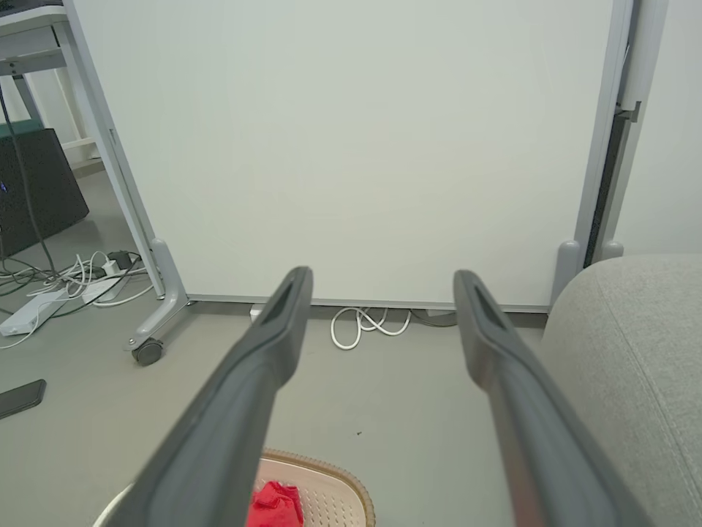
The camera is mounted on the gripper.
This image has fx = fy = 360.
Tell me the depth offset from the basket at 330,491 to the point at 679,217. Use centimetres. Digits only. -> 15.8
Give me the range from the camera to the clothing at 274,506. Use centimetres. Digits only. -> 45.7
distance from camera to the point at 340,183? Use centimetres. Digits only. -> 74.3
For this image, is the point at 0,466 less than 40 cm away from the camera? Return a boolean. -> false
